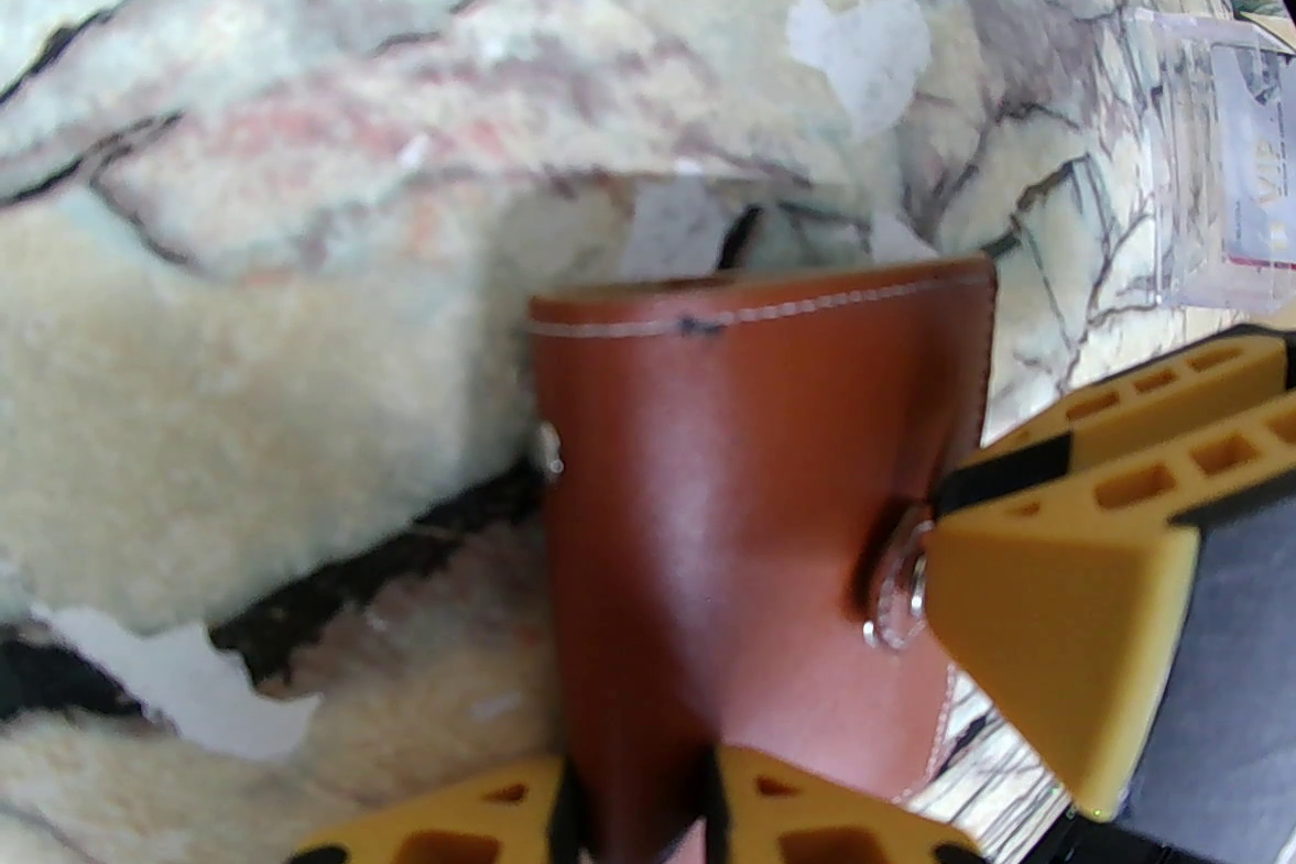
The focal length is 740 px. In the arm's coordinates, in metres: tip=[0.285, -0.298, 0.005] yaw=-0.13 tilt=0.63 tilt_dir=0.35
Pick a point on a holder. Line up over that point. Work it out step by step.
Holder: at (748, 488)
Going straight down, the gripper lands at: (601, 751)
Error right in the picture ≈ 0.008 m
Error up in the picture ≈ 0.040 m
Picture right, in the arm's axes = (cos(yaw), sin(yaw)) = (cos(-0.13), sin(-0.13)) = (0.992, -0.130)
Picture up, in the arm's axes = (-sin(yaw), cos(yaw)) = (0.130, 0.992)
Move = error right · picture right + error up · picture up = 0.008 · (0.992, -0.130) + 0.040 · (0.130, 0.992) = (0.013, 0.039) m
New position = tip + move = (0.285, -0.298) + (0.013, 0.039) = (0.298, -0.259) m
Length of the move = √(0.013² + 0.039²) = 0.041 m
Lined up before moving (within 0.02 m)? 0.041 ≥ 0.02, so no
